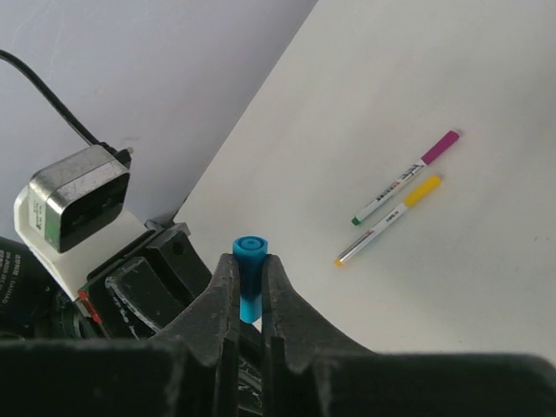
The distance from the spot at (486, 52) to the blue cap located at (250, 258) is 43.2 centimeters.
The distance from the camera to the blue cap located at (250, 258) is 13.1 centimeters.
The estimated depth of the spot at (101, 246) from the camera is 21.4 centimeters.
